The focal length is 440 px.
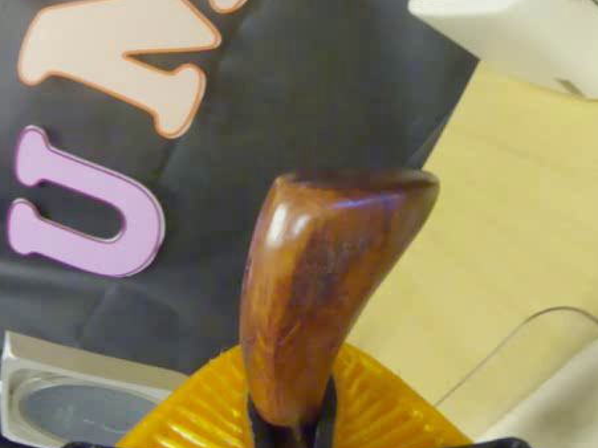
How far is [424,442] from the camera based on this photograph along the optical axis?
86 millimetres

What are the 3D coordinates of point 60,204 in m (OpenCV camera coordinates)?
(-0.399, -0.024, 0.631)

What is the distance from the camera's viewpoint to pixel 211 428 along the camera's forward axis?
0.091m

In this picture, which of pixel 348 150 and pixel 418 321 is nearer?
pixel 418 321

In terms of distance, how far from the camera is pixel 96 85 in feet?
1.791

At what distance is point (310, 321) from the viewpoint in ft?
0.265

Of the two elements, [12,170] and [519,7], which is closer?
[519,7]

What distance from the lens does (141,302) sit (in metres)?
0.717

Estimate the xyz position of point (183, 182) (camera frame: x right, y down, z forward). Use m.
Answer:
(-0.180, -0.071, 0.640)

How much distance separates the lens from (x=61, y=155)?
1.923ft

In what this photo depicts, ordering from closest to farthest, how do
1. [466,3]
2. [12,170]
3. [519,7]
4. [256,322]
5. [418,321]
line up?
[256,322] < [519,7] < [466,3] < [418,321] < [12,170]

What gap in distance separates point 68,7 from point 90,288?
1.770ft

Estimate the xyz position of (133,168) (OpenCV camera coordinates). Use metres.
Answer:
(-0.258, -0.091, 0.617)

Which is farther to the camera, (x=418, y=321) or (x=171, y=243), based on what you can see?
(x=171, y=243)

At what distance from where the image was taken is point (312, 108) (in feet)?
2.012

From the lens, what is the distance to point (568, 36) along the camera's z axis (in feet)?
0.817

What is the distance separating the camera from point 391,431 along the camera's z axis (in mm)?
91

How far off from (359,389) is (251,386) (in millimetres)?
33

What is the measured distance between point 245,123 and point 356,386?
55.5 cm

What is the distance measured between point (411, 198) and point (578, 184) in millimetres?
355

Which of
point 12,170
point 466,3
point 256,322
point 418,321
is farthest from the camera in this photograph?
point 12,170

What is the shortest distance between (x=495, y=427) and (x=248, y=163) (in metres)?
0.521

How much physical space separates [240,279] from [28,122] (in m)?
0.461
